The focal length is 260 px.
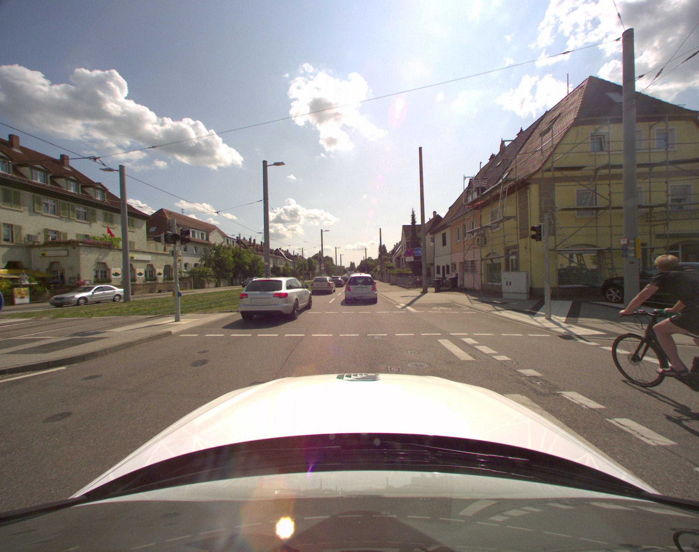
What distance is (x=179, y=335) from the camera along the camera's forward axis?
276 inches

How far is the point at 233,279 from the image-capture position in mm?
52184

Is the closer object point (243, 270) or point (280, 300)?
point (280, 300)

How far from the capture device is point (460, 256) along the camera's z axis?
23546 millimetres

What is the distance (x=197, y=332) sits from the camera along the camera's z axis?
7276 millimetres

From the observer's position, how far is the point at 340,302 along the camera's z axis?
14.7m

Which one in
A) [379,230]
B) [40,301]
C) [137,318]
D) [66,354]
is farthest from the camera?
[379,230]

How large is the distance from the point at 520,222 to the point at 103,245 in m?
35.8

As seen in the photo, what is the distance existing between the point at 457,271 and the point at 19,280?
129 ft

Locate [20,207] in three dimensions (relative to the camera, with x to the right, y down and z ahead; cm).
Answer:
(-2957, -586, 2316)

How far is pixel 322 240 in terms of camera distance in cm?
4169

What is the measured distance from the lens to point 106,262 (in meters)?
26.2

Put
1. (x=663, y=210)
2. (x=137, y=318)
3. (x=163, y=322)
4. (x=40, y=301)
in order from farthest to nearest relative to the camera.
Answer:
1. (x=40, y=301)
2. (x=663, y=210)
3. (x=137, y=318)
4. (x=163, y=322)

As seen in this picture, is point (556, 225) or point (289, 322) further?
point (556, 225)

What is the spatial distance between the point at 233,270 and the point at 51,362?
50862mm

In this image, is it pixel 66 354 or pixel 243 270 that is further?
pixel 243 270

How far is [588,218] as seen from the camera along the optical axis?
529 inches

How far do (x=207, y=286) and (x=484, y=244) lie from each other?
1650 inches

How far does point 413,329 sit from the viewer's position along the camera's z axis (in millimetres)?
7326

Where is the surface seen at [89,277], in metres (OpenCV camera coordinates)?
(-24.80, 0.28, 24.53)

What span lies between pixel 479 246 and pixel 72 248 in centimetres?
3517

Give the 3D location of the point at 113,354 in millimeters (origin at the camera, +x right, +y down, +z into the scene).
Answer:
(-4865, 1583, 5279)

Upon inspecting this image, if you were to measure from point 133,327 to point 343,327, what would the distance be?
6.56m
